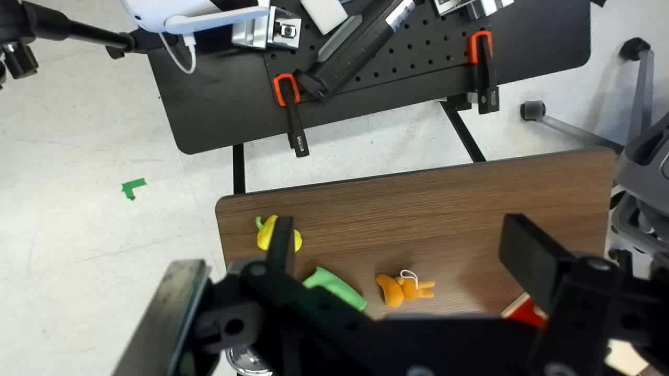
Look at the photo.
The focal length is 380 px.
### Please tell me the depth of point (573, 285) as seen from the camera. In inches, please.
About 4 in.

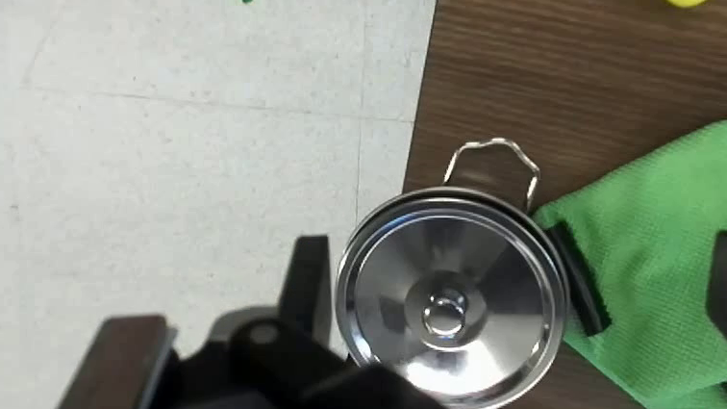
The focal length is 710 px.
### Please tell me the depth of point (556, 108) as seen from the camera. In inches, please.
About 12 in.

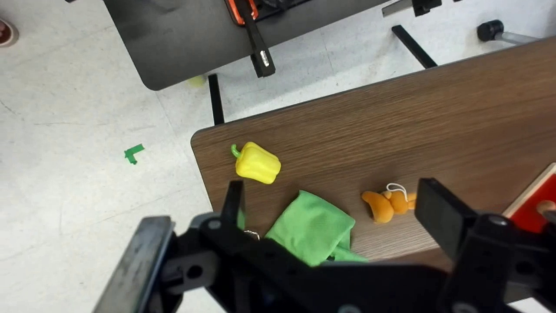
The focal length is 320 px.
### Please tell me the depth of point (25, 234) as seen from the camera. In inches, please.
About 49 in.

